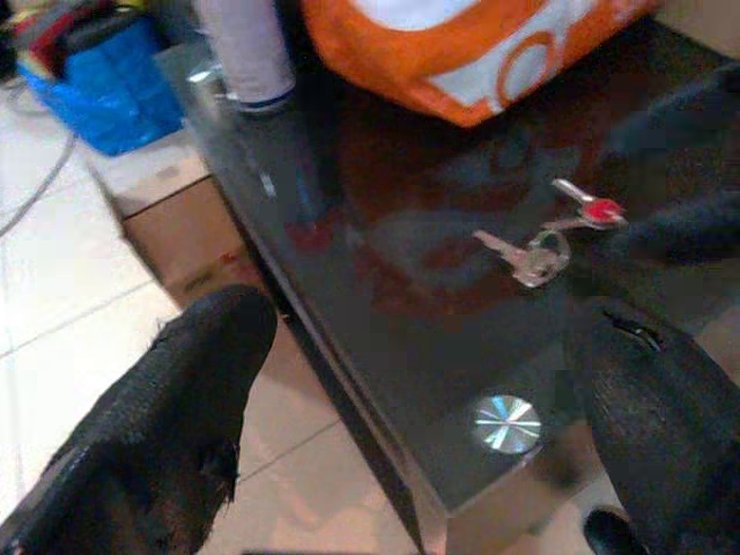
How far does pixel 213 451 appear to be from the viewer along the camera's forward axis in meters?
0.074

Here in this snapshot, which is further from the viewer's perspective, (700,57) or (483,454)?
(700,57)

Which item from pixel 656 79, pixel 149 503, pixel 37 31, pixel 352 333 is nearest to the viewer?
pixel 149 503

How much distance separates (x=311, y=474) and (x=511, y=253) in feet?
2.061

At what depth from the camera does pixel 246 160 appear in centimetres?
38.6

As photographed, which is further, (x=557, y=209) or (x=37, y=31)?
(x=37, y=31)

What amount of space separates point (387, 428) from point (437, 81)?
0.235 meters

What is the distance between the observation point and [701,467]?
0.060 meters

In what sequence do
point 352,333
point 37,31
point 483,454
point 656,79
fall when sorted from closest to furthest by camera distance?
1. point 483,454
2. point 352,333
3. point 656,79
4. point 37,31

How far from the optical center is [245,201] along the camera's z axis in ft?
1.176

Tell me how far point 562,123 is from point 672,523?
0.333 metres

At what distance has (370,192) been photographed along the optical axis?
0.336 meters

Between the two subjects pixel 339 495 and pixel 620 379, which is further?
pixel 339 495

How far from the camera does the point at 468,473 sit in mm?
217

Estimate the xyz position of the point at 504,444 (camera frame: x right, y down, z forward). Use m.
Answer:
(0.062, 0.076, 0.220)

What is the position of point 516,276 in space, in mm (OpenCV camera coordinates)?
(83, -3, 269)

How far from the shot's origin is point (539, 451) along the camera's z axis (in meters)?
0.219

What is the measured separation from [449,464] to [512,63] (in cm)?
27.0

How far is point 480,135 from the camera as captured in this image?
35.0cm

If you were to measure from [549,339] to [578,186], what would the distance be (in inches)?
4.56

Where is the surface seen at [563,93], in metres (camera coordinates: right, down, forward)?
(0.149, -0.147, 0.363)

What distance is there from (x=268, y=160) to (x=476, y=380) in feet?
0.808

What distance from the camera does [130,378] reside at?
2.59 inches
